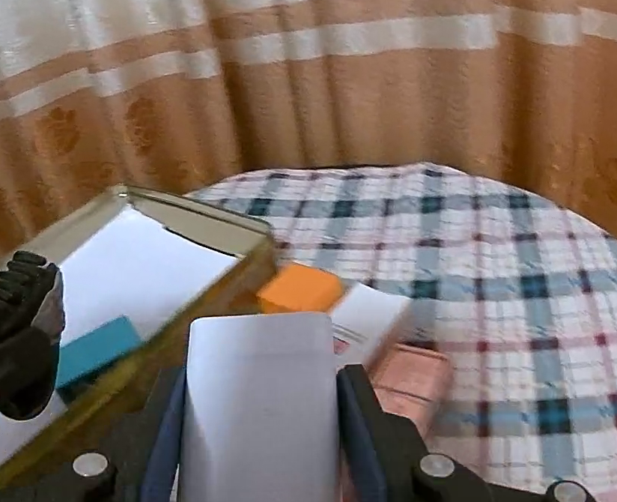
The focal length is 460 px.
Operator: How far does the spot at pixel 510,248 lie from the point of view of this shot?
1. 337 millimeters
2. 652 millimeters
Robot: 1.
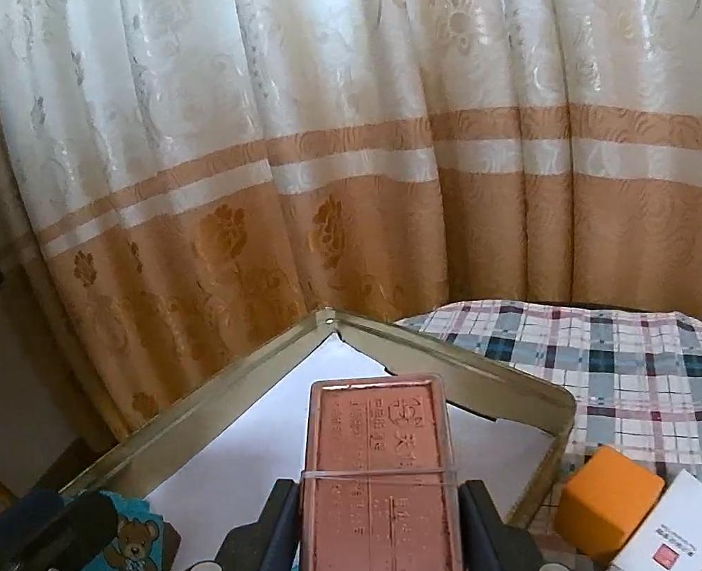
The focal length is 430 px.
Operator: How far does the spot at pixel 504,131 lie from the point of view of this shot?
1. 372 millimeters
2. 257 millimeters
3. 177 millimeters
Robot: 1.
